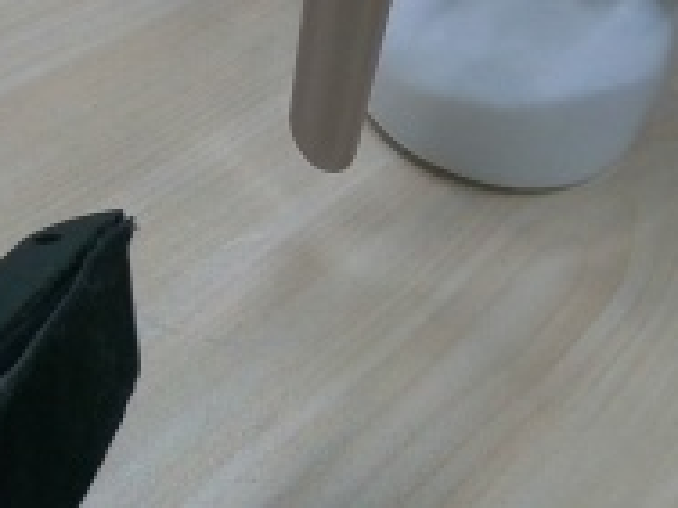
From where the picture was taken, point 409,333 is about 16.5 centimetres away.
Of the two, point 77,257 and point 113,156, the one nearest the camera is point 77,257.
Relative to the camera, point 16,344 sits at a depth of 7.3 centimetres.
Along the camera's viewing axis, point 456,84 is 17.1 centimetres out.
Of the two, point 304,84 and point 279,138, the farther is point 279,138.
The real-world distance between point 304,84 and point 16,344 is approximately 8.9 centimetres.
